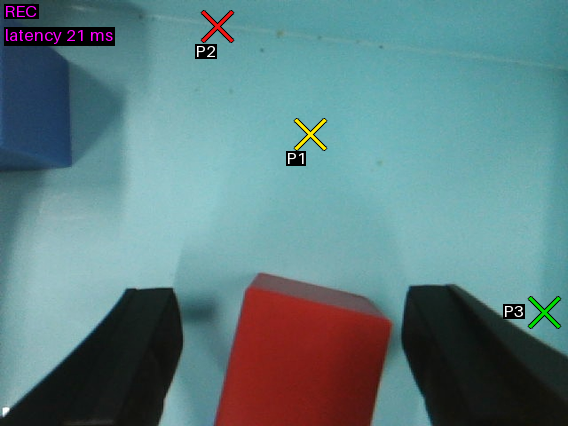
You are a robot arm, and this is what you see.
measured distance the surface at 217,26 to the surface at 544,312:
14.4 cm.
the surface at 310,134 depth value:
14.7 cm.
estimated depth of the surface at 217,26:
14.9 cm.
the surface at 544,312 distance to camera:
14.4 cm.
